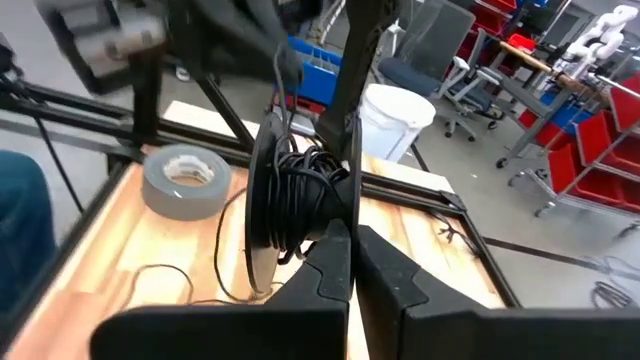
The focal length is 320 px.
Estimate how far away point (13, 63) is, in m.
0.534
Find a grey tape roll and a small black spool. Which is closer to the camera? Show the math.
Grey tape roll: pixel (183, 201), depth ~ 48.0 cm
Small black spool: pixel (261, 253), depth ~ 12.0 cm
Depths: 12.0 < 48.0
Closer to the camera: small black spool
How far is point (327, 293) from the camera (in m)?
0.062
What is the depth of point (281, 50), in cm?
17.9
